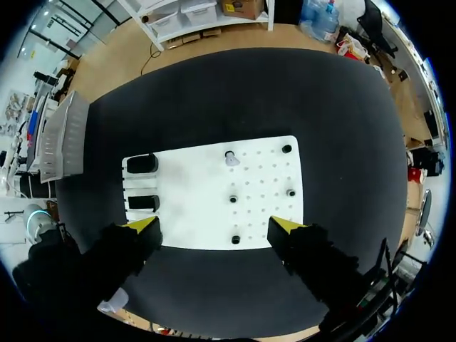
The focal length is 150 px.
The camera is 211 millimetres above the table.
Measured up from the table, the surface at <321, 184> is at 0 millimetres.
